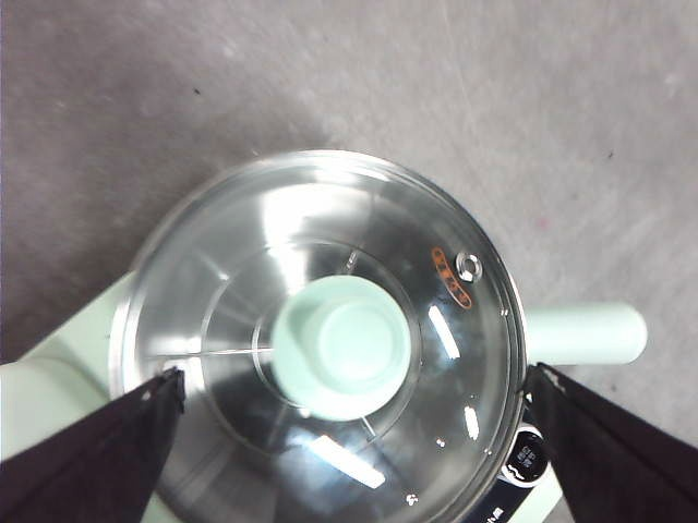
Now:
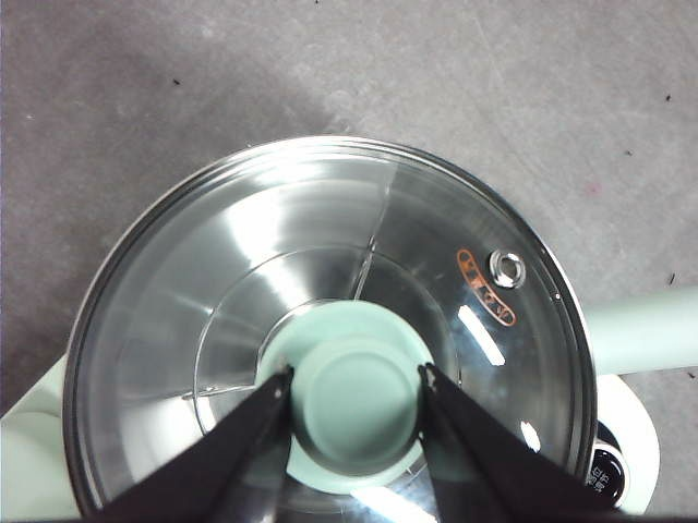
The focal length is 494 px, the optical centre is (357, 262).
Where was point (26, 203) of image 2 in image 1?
[49, 179]
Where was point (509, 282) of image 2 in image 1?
[470, 277]
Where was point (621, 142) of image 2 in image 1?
[569, 186]
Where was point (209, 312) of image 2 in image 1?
[226, 279]
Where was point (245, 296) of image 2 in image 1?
[257, 268]
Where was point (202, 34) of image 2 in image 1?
[223, 53]
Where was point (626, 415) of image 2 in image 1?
hidden
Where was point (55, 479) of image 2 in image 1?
[70, 411]
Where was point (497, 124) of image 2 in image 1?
[468, 160]
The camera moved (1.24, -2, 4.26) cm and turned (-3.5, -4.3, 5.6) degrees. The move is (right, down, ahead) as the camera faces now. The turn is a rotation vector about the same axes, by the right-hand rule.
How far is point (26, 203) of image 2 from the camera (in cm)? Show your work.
Same point in image 1: (49, 179)
Lens distortion: small
With the camera's turn undone = (49, 179) rotated by (3.5, 4.3, -5.6) degrees = (88, 180)
Disparity in x = 88 − 26 = 62 px
Pixels from centre = 88 − 357 = -269 px
Depth = (focal length × move right − pixels from centre × move ahead) / disparity = (494 × 1.24 − (-269) × 4.26) / 62 = (612.56 − (-1145.94)) / 62 = 1758.5 / 62 = 28.4 cm
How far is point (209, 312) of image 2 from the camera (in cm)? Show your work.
Same point in image 1: (226, 279)
Lens distortion: small
With the camera's turn undone = (226, 279) rotated by (3.5, 4.3, -5.6) degrees = (266, 260)
Disparity in x = 266 − 209 = 57 px
Pixels from centre = 266 − 357 = -91 px
Depth = (focal length × move right − pixels from centre × move ahead) / disparity = (494 × 1.24 − (-91) × 4.26) / 57 = (612.56 − (-387.66)) / 57 = 1000.22 / 57 = 17.5 cm
